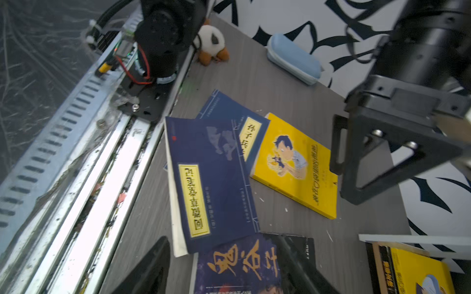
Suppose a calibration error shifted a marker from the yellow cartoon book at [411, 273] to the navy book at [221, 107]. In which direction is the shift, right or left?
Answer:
Left
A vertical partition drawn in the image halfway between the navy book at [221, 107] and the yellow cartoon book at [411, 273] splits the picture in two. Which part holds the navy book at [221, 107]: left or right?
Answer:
Left
